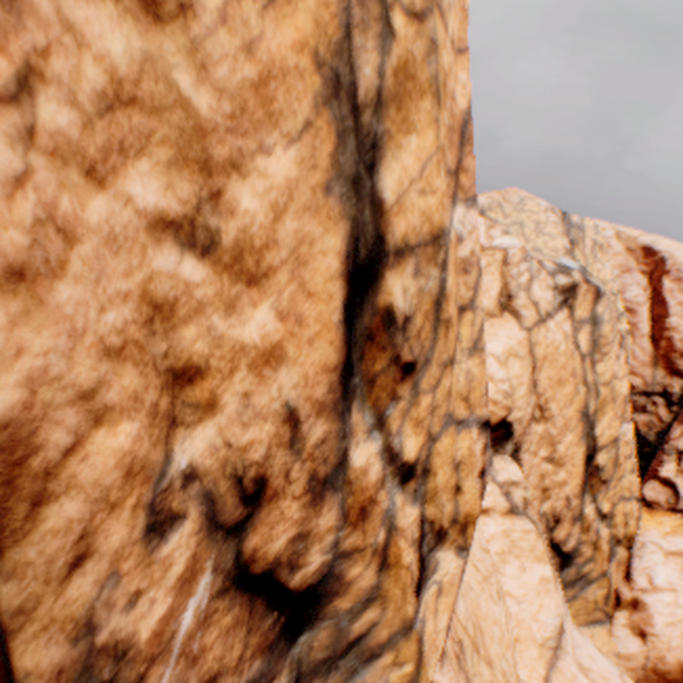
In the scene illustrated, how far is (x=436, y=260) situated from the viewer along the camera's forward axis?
956cm

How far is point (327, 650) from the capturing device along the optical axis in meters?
9.13

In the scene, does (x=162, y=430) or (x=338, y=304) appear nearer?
(x=162, y=430)

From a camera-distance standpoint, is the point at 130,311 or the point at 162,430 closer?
the point at 130,311

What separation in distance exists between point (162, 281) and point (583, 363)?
2904cm

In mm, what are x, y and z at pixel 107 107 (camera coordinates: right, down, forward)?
(-1651, -1584, 4802)

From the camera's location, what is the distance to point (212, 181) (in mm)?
5826

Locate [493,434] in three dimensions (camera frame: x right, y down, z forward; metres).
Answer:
(5.72, 3.82, 26.90)

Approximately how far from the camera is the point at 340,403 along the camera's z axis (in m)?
8.02

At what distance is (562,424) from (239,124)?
1083 inches

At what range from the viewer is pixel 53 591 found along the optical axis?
15.0 feet

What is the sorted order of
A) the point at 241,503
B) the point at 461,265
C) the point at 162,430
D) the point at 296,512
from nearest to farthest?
1. the point at 162,430
2. the point at 241,503
3. the point at 296,512
4. the point at 461,265

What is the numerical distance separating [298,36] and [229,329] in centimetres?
267

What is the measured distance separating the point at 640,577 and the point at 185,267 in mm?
36181

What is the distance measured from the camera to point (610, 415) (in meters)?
33.6

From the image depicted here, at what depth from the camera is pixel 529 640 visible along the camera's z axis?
22.9m

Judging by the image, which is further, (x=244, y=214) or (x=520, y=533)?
(x=520, y=533)

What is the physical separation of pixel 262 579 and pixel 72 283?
4465mm

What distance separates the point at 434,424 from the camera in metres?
10.3

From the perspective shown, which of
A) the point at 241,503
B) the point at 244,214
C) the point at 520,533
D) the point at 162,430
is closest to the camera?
the point at 162,430

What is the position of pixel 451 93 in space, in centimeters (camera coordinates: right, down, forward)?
(134, -314, 981)

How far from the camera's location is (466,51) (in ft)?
34.0

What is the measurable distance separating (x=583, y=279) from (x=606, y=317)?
7.19 ft
